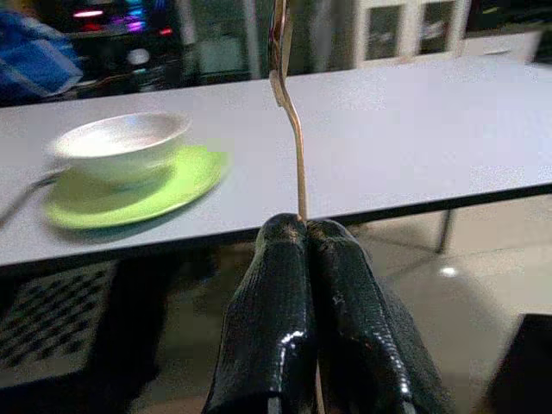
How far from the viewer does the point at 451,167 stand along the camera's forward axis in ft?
1.345

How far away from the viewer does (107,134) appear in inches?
17.22

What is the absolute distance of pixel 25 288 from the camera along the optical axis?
0.953 meters

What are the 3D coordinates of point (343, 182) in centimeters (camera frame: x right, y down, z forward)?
(7.7, -2.4, 39.7)

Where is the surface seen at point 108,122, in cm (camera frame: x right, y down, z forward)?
(-21.1, -10.3, 43.8)

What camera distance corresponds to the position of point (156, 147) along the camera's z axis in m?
0.379

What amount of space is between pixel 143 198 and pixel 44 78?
80.3 centimetres

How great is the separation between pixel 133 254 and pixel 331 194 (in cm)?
20.7

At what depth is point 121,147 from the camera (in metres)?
0.442

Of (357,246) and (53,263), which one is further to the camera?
(53,263)

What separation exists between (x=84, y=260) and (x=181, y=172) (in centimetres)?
14.6

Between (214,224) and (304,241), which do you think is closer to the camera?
(304,241)

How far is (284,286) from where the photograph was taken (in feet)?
0.202

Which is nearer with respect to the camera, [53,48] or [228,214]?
[228,214]

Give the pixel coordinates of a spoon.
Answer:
[290, 103]

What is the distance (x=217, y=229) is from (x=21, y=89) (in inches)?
36.12

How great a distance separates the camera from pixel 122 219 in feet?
1.103

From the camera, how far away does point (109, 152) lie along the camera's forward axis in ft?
1.423
